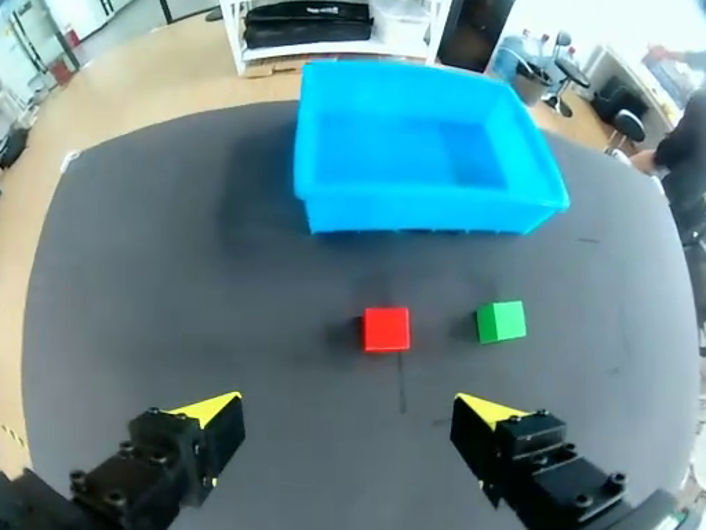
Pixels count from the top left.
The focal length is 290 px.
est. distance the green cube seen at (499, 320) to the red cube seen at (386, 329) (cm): 9
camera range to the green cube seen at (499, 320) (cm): 20
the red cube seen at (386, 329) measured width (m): 0.03
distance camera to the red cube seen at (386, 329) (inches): 8
